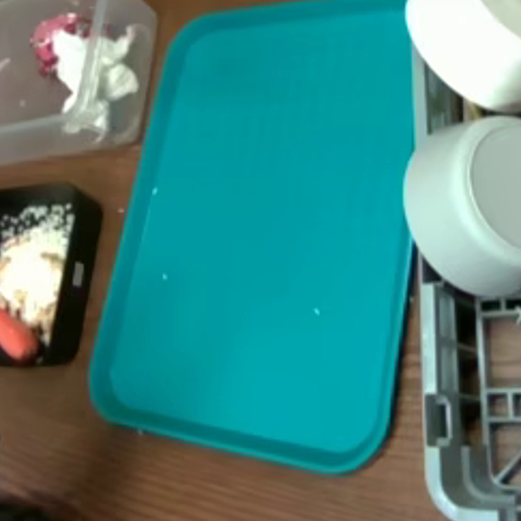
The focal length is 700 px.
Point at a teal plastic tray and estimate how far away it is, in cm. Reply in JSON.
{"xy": [258, 294], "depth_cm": 60.5}
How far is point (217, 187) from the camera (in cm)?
66.9
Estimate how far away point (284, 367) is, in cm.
57.0
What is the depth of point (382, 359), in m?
0.53
